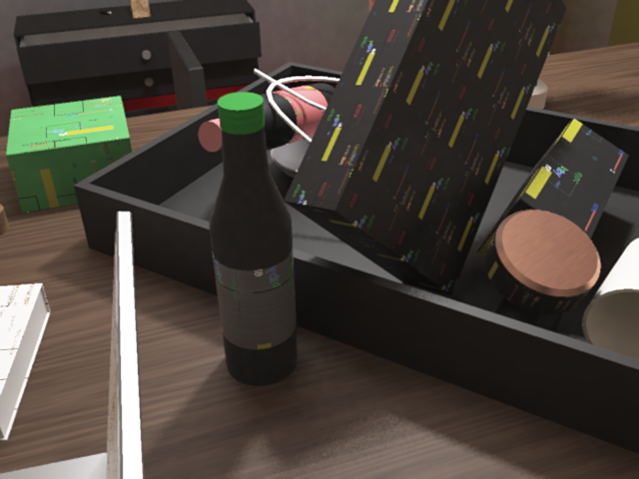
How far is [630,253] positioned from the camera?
0.589m

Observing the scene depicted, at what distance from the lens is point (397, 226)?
21.99 inches

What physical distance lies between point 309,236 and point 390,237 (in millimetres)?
194

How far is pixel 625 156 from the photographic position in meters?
0.728

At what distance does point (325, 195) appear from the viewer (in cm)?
51.9

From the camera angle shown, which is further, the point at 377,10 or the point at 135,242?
the point at 135,242

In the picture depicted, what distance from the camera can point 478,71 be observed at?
0.599m

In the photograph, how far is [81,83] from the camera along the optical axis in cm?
224.5

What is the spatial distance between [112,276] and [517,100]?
42.4 cm

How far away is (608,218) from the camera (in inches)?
29.80

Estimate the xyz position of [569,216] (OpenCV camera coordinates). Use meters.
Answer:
(0.220, -0.021, 0.615)

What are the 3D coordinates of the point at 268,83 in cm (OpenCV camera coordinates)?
(-6.8, -20.7, 92.4)

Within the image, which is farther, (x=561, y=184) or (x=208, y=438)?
(x=561, y=184)

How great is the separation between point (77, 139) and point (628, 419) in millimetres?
615

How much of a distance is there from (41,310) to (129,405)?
391 mm

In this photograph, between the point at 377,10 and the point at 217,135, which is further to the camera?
the point at 217,135

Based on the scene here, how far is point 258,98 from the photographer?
0.461m
